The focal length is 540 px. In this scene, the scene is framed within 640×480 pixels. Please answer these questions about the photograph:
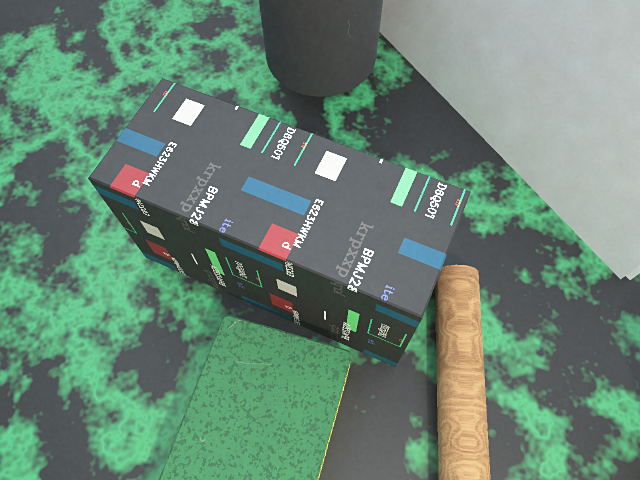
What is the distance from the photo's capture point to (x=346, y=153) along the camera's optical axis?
0.255m

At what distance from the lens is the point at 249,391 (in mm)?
262

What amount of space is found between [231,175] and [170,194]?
0.029 meters

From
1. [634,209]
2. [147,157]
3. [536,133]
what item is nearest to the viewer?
[147,157]

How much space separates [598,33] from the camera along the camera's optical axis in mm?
252

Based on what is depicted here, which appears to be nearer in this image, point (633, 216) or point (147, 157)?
point (147, 157)

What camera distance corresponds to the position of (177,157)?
254 mm

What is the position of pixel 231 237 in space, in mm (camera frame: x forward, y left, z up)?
(237, 38, 1)

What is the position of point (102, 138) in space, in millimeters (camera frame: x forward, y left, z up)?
(371, 148, 69)

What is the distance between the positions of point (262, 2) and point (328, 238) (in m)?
0.186

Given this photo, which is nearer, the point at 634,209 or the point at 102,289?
the point at 634,209

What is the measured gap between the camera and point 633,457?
0.283 metres

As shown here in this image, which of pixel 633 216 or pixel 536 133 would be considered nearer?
pixel 633 216

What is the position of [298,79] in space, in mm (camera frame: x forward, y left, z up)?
(375, 15, 111)

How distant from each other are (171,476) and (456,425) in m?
0.137

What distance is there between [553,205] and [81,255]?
0.295 metres

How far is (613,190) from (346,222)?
0.517 ft

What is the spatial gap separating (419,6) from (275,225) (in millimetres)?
205

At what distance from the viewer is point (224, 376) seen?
10.45 inches

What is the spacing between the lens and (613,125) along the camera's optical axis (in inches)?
10.69

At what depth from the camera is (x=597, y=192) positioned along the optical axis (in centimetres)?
30.5

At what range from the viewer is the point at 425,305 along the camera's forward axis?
0.223 m

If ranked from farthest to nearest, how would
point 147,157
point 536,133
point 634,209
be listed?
point 536,133
point 634,209
point 147,157
